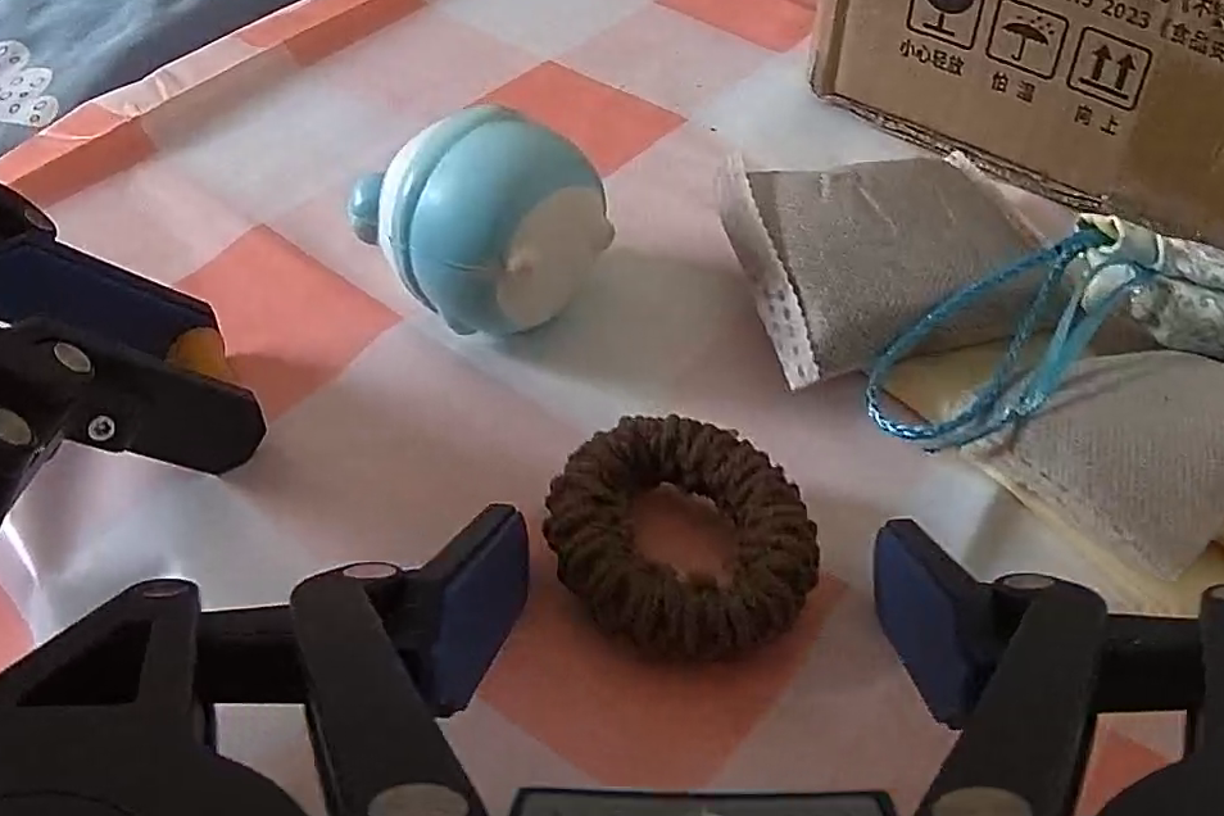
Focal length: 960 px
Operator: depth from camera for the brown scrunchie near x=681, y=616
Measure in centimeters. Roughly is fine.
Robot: ~15 centimeters
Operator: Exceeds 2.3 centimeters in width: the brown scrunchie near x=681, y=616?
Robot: Yes
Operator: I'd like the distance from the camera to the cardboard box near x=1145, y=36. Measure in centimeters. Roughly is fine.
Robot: ~23 centimeters
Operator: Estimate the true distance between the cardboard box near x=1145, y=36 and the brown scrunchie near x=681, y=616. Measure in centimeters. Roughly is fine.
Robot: ~19 centimeters
